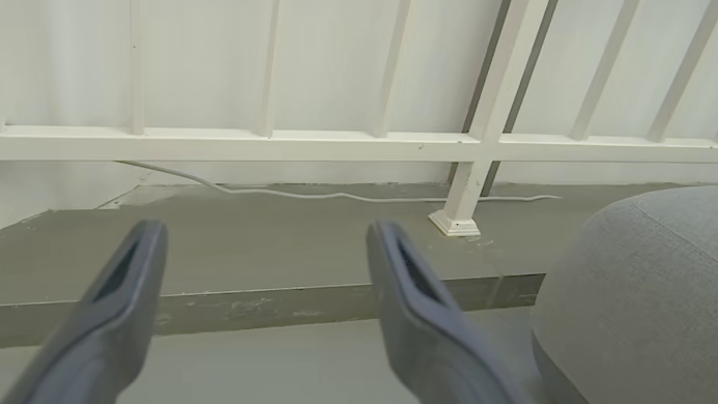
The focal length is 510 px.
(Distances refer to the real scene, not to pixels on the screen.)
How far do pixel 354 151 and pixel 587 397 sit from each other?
44.2 cm

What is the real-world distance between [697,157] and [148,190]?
105.1 centimetres

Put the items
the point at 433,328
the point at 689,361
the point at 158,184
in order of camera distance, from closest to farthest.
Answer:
the point at 433,328, the point at 689,361, the point at 158,184

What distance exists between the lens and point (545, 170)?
1.253m

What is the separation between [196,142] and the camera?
2.336ft

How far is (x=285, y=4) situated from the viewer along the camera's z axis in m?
0.672

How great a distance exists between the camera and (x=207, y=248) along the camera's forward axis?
78.5cm

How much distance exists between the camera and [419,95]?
1117mm

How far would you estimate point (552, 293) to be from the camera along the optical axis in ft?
2.298

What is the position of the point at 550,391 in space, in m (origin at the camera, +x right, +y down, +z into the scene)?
(0.251, 0.253, 0.737)

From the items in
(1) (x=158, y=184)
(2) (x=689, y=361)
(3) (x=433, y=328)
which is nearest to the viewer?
(3) (x=433, y=328)

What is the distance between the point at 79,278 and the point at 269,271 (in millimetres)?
279

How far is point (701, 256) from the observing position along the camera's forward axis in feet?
1.840

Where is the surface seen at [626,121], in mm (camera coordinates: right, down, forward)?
(531, -162, 1154)

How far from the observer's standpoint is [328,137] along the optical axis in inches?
31.78

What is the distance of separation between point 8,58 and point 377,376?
2.249 feet

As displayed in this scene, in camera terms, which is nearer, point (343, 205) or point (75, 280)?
point (75, 280)

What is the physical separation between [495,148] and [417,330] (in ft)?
2.864

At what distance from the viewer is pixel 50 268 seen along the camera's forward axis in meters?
0.657

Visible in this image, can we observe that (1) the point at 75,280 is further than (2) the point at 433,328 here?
Yes

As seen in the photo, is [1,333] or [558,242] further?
[558,242]

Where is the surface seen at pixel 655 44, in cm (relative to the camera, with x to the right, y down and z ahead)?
(55.1, -29.9, 108.3)

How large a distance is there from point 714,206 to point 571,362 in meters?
0.227
